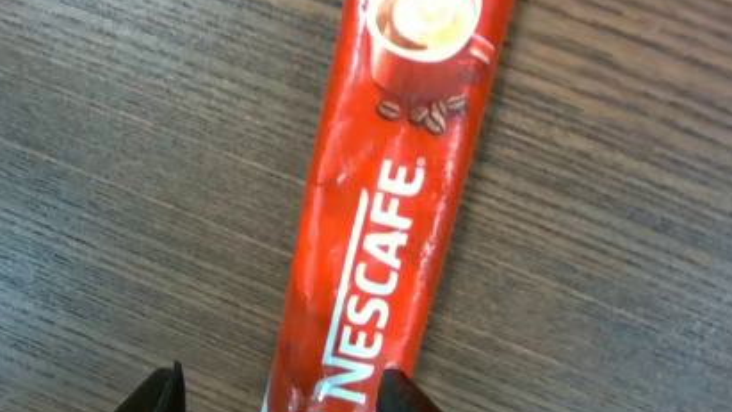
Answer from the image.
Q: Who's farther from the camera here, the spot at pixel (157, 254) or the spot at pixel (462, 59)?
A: spot at pixel (157, 254)
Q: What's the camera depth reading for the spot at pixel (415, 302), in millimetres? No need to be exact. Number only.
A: 105
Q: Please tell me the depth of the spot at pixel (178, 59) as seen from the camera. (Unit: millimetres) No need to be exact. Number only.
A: 110
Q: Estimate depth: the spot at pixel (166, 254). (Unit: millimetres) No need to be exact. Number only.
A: 119
